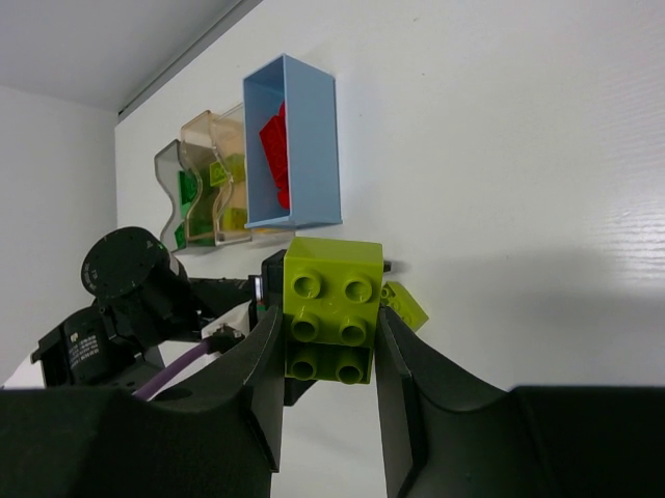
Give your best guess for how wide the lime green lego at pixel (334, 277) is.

Roughly 3.0 cm.

